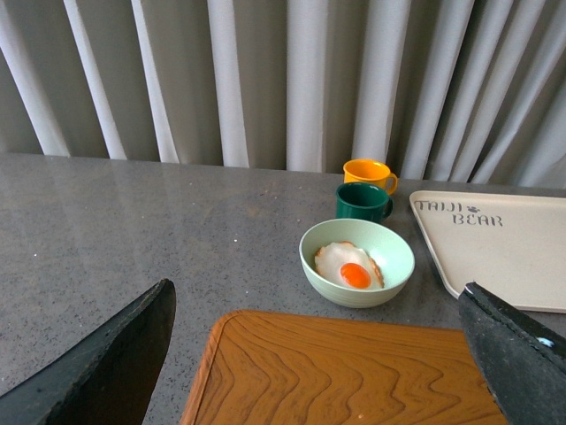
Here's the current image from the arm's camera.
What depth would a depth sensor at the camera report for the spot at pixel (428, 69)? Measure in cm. around 56.7 cm
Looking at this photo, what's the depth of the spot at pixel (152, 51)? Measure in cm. around 57.6 cm
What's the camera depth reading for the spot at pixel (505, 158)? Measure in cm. around 64.7 cm
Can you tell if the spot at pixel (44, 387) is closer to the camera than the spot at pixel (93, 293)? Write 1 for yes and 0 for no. 1
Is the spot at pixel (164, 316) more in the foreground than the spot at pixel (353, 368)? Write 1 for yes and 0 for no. 1
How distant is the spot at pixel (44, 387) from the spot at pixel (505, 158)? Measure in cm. around 75.4 cm
